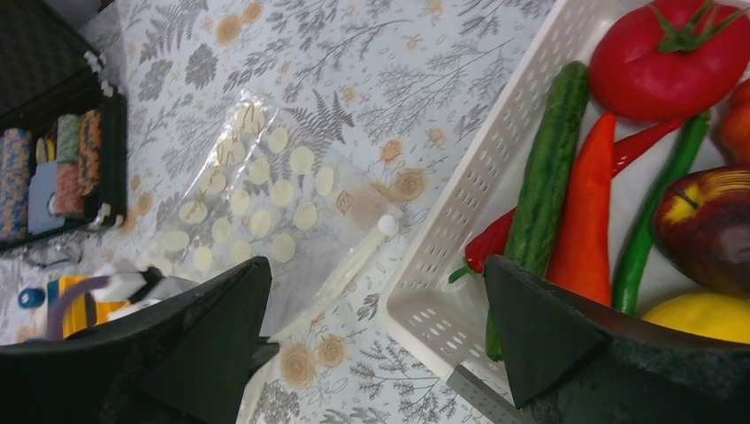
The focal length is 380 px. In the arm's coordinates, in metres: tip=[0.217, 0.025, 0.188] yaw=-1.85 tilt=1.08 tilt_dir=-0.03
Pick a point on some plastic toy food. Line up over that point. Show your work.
Plastic toy food: at (584, 202)
Where the gripper would land: (464, 267)
Offset right in the picture ≈ 0.083 m
Offset up in the picture ≈ 0.041 m
Picture right, in the arm's axes = (cos(yaw), sin(yaw)) = (cos(-1.85), sin(-1.85)) = (-0.276, -0.961)
Picture up, in the arm's axes = (-sin(yaw), cos(yaw)) = (0.961, -0.276)
Move = offset right × picture right + offset up × picture up = 0.083 × (-0.276, -0.961) + 0.041 × (0.961, -0.276) = (0.016, -0.091) m
New position = tip + move = (0.217, 0.025) + (0.016, -0.091) = (0.233, -0.066) m
Length of the move = √(0.016² + (-0.091)²) = 0.092 m
Lined up already (within 0.02 m)? 0.092 ≥ 0.02, so no
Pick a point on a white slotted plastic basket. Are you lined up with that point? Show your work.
White slotted plastic basket: at (460, 221)
Where the gripper would land: (464, 267)
Offset right in the picture ≈ -0.001 m
Offset up in the picture ≈ 0.035 m
Picture right, in the arm's axes = (cos(yaw), sin(yaw)) = (cos(-1.85), sin(-1.85)) = (-0.276, -0.961)
Picture up, in the arm's axes = (-sin(yaw), cos(yaw)) = (0.961, -0.276)
Move = offset right × picture right + offset up × picture up = -0.001 × (-0.276, -0.961) + 0.035 × (0.961, -0.276) = (0.034, -0.009) m
New position = tip + move = (0.217, 0.025) + (0.034, -0.009) = (0.251, 0.016) m
Length of the move = √(0.034² + (-0.009)²) = 0.035 m
Lined up (within 0.02 m)? 0.035 ≥ 0.02, so no
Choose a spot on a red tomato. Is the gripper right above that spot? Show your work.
Red tomato: at (667, 58)
Where the gripper would land: (464, 267)
Offset right in the picture ≈ 0.131 m
Offset up in the picture ≈ 0.120 m
Picture right, in the arm's axes = (cos(yaw), sin(yaw)) = (cos(-1.85), sin(-1.85)) = (-0.276, -0.961)
Picture up, in the arm's axes = (-sin(yaw), cos(yaw)) = (0.961, -0.276)
Move = offset right × picture right + offset up × picture up = 0.131 × (-0.276, -0.961) + 0.120 × (0.961, -0.276) = (0.079, -0.159) m
New position = tip + move = (0.217, 0.025) + (0.079, -0.159) = (0.296, -0.134) m
Length of the move = √(0.079² + (-0.159)²) = 0.178 m
Lined up (within 0.02 m)? 0.178 ≥ 0.02, so no
